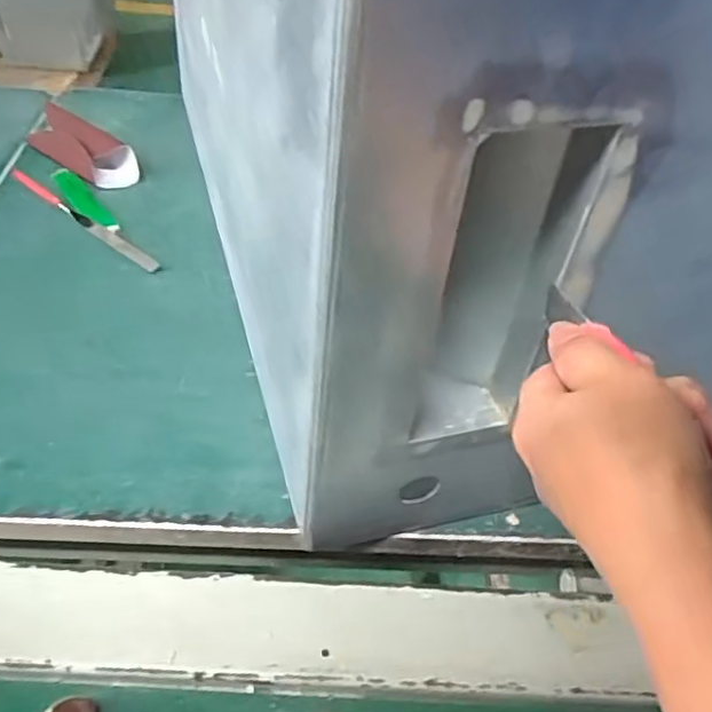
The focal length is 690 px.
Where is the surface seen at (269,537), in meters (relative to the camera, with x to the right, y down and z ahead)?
(-0.046, 0.097, 0.371)

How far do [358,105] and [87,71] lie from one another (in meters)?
2.339

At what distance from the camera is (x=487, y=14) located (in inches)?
7.15

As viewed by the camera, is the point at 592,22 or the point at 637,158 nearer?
the point at 592,22

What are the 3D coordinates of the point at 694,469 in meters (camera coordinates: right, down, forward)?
(0.086, 0.029, 0.175)

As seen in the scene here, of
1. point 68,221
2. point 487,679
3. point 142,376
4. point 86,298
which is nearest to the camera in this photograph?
point 487,679

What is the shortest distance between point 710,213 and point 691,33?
3.07 inches

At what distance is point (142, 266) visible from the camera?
0.508m

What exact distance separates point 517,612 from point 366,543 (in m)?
0.085

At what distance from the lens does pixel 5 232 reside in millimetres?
531

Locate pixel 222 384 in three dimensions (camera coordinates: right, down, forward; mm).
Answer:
(-85, 18, 440)

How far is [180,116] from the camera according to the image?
670 millimetres

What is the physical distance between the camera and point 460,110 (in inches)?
7.86

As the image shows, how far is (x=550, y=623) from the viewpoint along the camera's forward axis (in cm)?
32.7

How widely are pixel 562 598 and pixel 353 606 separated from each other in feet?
0.338

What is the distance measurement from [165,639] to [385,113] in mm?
242

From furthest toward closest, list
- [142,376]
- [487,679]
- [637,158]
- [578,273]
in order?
[142,376] → [487,679] → [578,273] → [637,158]

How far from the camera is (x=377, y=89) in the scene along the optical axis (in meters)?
0.189

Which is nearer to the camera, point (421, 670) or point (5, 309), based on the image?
point (421, 670)

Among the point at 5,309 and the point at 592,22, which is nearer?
the point at 592,22

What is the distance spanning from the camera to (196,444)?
407 mm

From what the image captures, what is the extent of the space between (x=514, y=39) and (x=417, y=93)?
0.097 ft

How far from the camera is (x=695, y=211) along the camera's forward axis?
0.256 m
